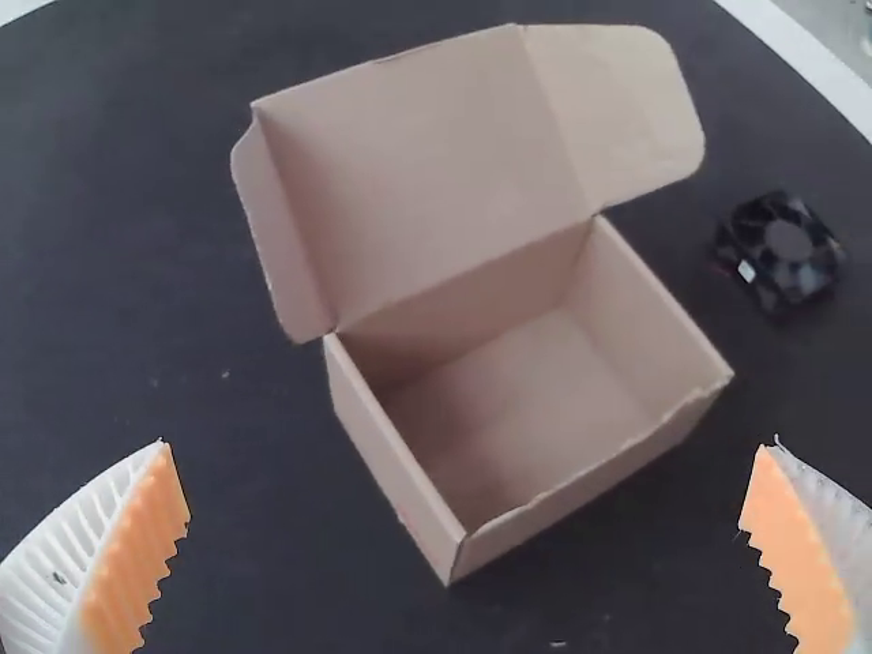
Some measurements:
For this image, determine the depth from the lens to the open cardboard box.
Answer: About 474 mm.
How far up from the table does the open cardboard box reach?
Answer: About 177 mm.
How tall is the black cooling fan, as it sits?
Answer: About 38 mm.
